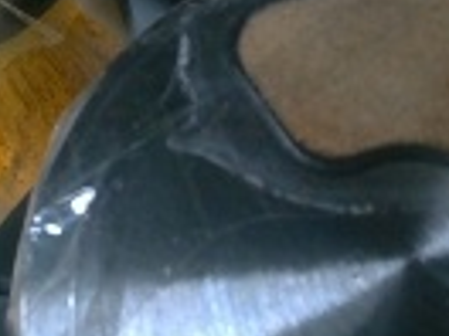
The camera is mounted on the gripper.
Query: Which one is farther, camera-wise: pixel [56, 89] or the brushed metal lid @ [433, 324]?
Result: Pixel [56, 89].
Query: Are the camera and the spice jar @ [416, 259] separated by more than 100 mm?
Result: No.
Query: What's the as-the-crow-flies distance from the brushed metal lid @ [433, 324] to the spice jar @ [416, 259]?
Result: 0.6 cm.
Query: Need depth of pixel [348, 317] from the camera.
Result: 6.5 cm.
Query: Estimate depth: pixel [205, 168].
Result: 7.2 cm.
